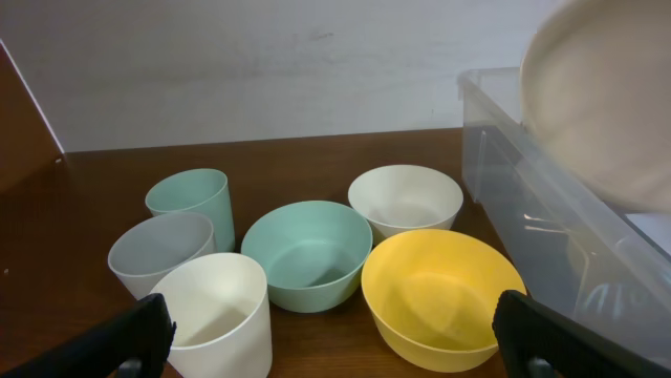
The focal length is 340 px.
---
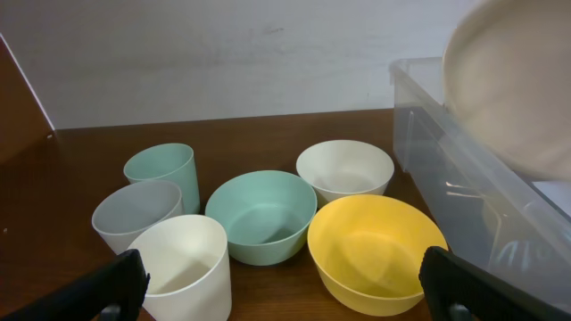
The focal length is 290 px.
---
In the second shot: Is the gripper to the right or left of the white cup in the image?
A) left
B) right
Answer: B)
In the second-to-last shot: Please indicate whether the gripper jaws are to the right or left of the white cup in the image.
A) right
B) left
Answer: A)
